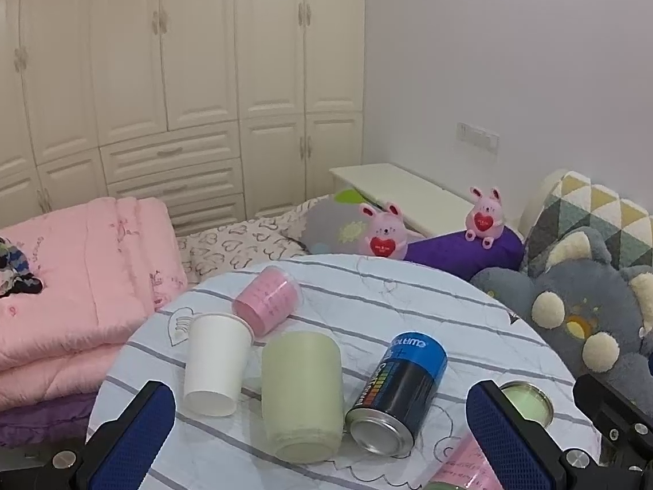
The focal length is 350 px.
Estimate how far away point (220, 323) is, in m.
0.338
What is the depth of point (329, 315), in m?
0.450
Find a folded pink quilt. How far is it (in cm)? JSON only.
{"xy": [40, 301], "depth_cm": 69.6}
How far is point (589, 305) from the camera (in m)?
0.652
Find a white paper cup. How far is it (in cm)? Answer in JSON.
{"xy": [216, 369], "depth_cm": 30.7}
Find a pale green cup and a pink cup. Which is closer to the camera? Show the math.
Pale green cup: pixel (303, 395), depth ≈ 27.9 cm
Pink cup: pixel (267, 302), depth ≈ 40.3 cm
Compare the depths: 27.9 < 40.3
Answer: pale green cup
